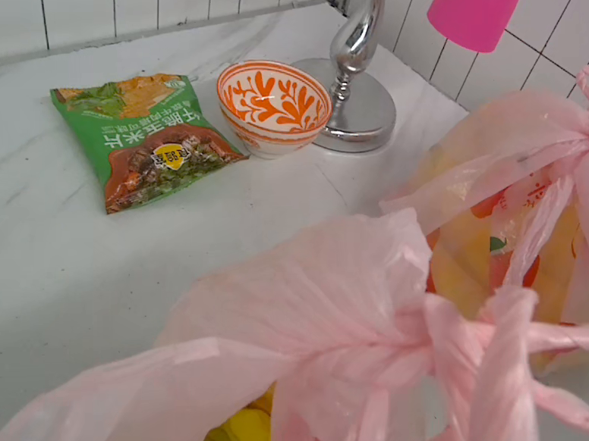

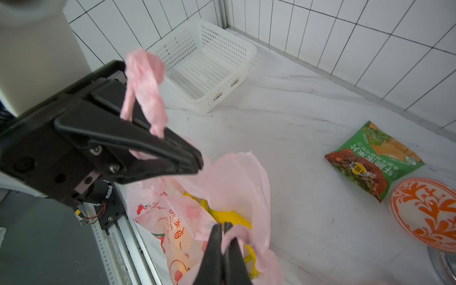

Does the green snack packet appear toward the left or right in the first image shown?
left
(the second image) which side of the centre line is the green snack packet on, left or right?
right
